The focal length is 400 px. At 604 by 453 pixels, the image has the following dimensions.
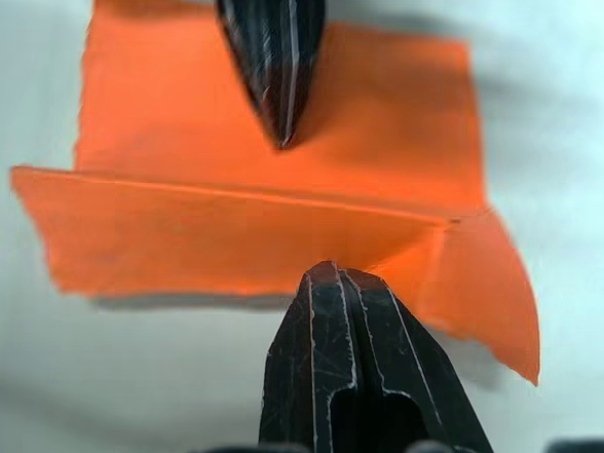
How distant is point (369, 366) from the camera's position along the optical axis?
0.199 feet

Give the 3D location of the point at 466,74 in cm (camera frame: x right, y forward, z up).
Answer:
(6.8, 16.2, 6.2)

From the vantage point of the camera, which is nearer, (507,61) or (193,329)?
(193,329)

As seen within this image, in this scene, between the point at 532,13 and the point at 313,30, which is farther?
the point at 532,13

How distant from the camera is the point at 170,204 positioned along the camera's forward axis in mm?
96

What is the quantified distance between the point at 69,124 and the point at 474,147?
0.138m

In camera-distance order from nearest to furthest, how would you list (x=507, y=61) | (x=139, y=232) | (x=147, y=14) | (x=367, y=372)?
(x=367, y=372), (x=139, y=232), (x=147, y=14), (x=507, y=61)

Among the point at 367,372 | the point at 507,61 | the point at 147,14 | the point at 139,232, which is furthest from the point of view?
the point at 507,61

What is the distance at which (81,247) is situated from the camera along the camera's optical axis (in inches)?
3.79

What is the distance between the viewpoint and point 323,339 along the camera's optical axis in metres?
0.064

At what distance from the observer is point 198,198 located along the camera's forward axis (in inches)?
3.86

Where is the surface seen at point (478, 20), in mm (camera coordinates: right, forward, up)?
(77, 173, 90)

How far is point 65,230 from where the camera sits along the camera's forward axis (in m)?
0.095

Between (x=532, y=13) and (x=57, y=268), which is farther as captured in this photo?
(x=532, y=13)

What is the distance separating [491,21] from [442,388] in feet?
0.573

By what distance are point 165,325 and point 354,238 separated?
0.054m

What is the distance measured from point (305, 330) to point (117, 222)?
0.183 ft

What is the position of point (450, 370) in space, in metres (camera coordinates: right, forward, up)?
(0.024, 0.063, -0.023)

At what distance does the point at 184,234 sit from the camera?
0.097m

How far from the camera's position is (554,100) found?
0.171 meters

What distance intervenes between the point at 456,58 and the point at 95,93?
13.6 cm

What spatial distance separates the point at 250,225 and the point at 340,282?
3.2cm

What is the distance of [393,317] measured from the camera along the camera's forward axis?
69 millimetres
